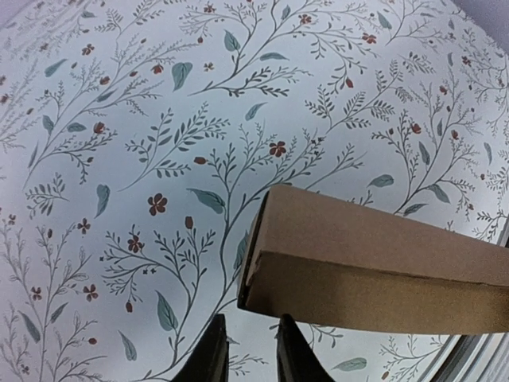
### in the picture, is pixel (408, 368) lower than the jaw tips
Yes.

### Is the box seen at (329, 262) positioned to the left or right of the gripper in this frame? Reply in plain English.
Measured against the claw, the box seen at (329, 262) lies right.

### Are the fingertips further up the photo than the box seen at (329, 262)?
No.

